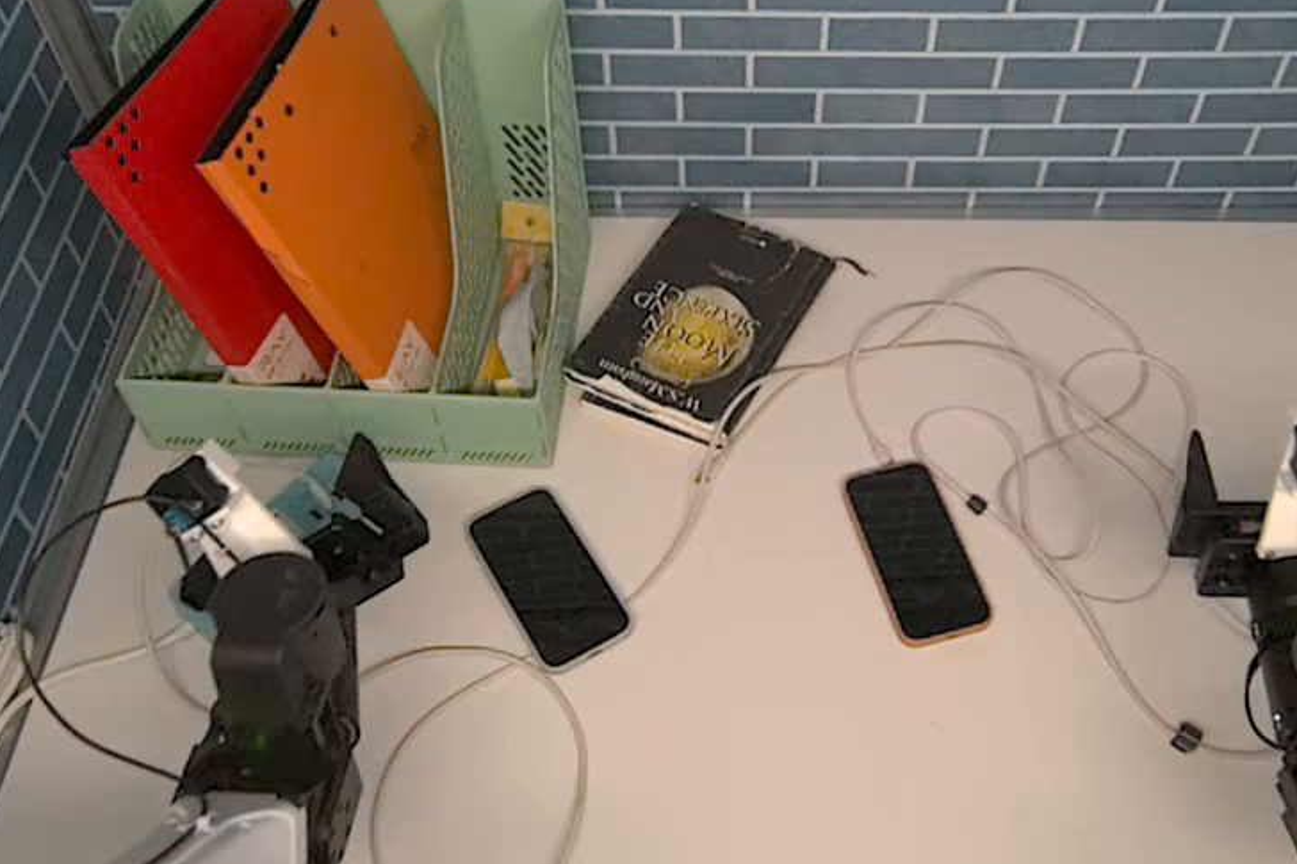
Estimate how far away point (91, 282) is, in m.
1.156
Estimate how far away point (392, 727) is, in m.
0.917
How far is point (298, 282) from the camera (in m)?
0.915
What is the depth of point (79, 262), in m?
1.132
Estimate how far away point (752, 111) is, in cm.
117.8
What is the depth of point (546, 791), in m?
0.890
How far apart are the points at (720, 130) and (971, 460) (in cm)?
37.7
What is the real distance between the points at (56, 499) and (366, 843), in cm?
44.0
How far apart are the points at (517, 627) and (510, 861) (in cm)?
16.6
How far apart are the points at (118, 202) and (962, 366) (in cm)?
66.5
